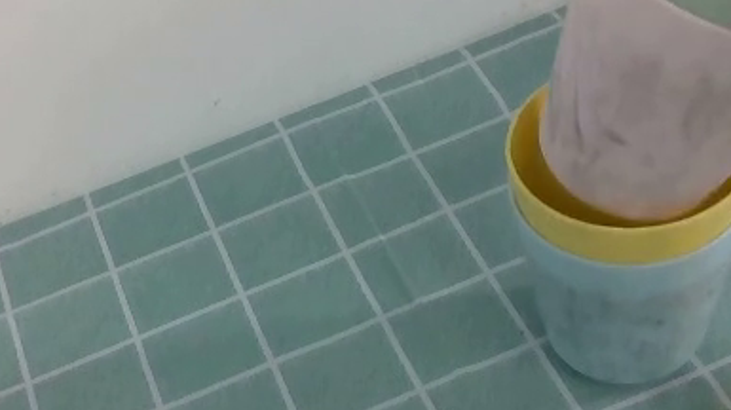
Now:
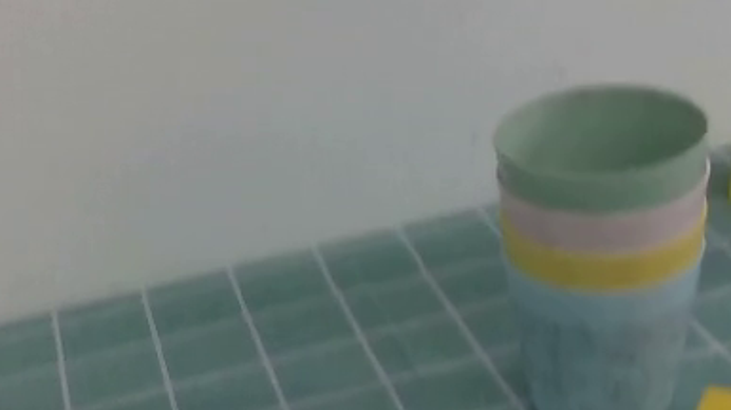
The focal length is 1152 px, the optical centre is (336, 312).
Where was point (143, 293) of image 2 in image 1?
[88, 202]
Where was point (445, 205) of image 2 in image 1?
[424, 49]
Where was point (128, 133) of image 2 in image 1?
[38, 32]
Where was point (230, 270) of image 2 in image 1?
[185, 163]
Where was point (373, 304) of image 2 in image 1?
[355, 204]
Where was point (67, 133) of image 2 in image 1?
out of view
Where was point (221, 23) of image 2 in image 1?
out of view
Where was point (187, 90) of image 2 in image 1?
out of view
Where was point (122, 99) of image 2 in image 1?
out of view
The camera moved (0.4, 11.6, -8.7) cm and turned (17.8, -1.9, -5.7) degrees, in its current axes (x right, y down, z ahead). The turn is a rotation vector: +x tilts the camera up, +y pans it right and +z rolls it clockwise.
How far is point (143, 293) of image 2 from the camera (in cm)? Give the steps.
In image 1: (88, 202)
Lens distortion: small
With the camera's turn undone = (88, 202) rotated by (-17.8, 1.9, 5.7) degrees = (119, 540)
Parallax in y = 540 - 293 = 247 px
Pixels from centre = 540 - 312 = 228 px
Depth = (focal length * move down - pixels from centre * move ahead) / parallax = (1152 * 11.6 - 228 * (-8.7)) / 247 = (13363.2 - (-1983.6)) / 247 = 15346.8 / 247 = 62.1 cm
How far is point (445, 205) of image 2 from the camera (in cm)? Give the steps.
In image 1: (424, 49)
Lens distortion: small
With the camera's turn undone = (424, 49) rotated by (-17.8, 1.9, 5.7) degrees = (468, 423)
Parallax in y = 423 - 205 = 218 px
Pixels from centre = 423 - 312 = 111 px
Depth = (focal length * move down - pixels from centre * move ahead) / parallax = (1152 * 11.6 - 111 * (-8.7)) / 218 = (13363.2 - (-965.7)) / 218 = 14328.9 / 218 = 65.7 cm
